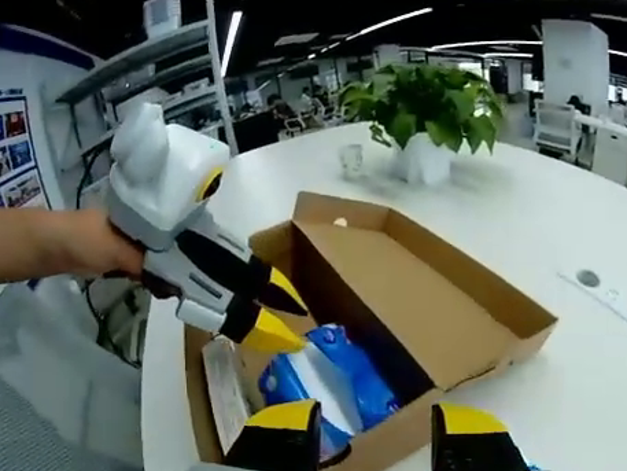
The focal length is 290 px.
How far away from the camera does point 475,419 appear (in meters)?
0.07

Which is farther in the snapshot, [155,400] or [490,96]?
[490,96]

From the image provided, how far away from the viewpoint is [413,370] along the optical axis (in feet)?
0.54

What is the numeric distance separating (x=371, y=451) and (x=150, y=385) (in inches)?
11.96

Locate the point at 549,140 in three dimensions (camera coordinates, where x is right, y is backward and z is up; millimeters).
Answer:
(2323, -2142, 1083)

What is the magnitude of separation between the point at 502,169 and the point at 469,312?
0.61 meters

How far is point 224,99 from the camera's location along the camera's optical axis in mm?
1861

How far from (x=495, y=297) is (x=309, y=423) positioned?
258mm

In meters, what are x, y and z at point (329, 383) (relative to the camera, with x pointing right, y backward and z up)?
(0.009, -0.198, -0.111)

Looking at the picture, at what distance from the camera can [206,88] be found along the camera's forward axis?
184.1cm

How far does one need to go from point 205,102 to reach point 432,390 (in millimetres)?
2560

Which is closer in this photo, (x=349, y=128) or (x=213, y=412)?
(x=213, y=412)

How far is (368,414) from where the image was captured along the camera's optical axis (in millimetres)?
170

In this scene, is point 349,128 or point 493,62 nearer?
point 349,128

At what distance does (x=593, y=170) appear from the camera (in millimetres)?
1777

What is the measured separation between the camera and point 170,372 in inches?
12.23

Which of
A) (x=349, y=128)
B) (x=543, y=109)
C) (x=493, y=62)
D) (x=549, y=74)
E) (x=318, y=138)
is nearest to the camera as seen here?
(x=318, y=138)

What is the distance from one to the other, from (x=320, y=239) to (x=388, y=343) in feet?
0.54

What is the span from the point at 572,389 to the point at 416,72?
574 mm

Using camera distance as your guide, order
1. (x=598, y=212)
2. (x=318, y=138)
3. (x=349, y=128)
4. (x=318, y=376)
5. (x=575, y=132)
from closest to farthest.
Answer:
(x=318, y=376) → (x=598, y=212) → (x=318, y=138) → (x=349, y=128) → (x=575, y=132)

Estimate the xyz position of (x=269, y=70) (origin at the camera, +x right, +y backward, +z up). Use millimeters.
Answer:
(-1126, -5611, 3592)

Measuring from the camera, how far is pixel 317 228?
370 millimetres

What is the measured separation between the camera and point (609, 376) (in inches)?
5.70
